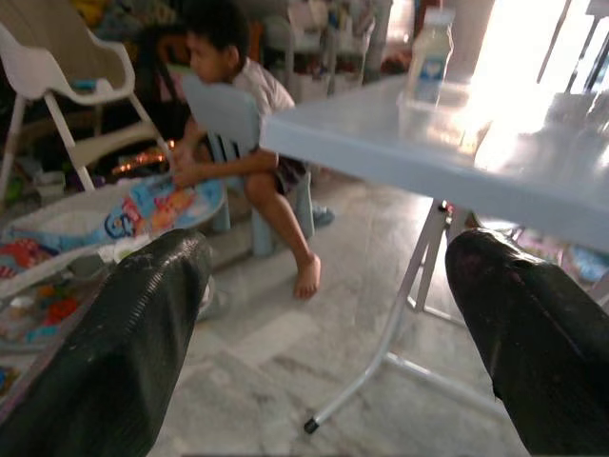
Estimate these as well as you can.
From the camera's point of view, is the spot at 476,162 or the spot at 170,184 farther away? Format: JSON
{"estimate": "spot at 170,184"}

Guess how far the spot at 330,427 is from the lens. Use cm. Round it. Format: JSON
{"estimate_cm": 92}

I'd like the distance from the camera to the spot at 59,309. Use cm. Round it. Format: JSON
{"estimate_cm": 109}

Now find how far the spot at 476,162 is from the spot at 268,83. Use cm. Round it. Format: JSON
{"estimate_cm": 93}

What is the depth value of the spot at 218,146? Use cm. Round it. Format: JSON
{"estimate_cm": 133}

Tell me how far into the scene the spot at 550,341 sits, measured from the camera. Use cm. Round it. Format: JSON
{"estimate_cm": 6}

Tell me the distance from the camera to the spot at 268,83. Use cm. Round it. Format: JSON
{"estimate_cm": 121}

So how far is the spot at 550,341 from the spot at 218,146? Use cm. Round it. Format: JSON
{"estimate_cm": 135}

